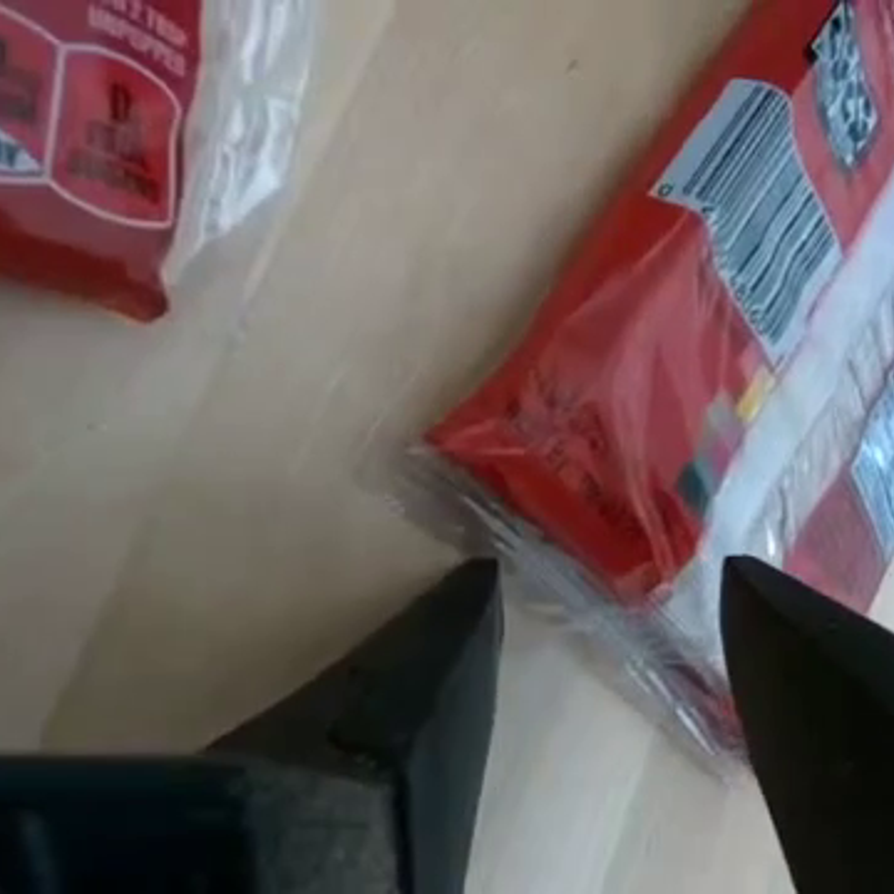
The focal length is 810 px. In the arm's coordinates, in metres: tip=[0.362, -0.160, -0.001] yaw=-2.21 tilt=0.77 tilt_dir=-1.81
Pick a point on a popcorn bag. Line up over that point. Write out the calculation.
Popcorn bag: pixel (704, 423)
Where the gripper would land: (604, 588)
Offset right in the picture: about 0.017 m
Offset up in the picture: about 0.022 m
Picture right, in the arm's axes = (cos(yaw), sin(yaw)) = (cos(-2.21), sin(-2.21)) = (-0.597, -0.803)
Picture up, in the arm's axes = (-sin(yaw), cos(yaw)) = (0.803, -0.597)
Move = offset right * picture right + offset up * picture up = 0.017 * (-0.597, -0.803) + 0.022 * (0.803, -0.597) = (0.008, -0.027) m
Goal = tip + move = (0.362, -0.160) + (0.008, -0.027) = (0.370, -0.187) m
Length of the move = sqrt(0.008^2 + (-0.027)^2) = 0.028 m
Lined up before moving (within 0.02 m)? 0.028 >= 0.02, so no
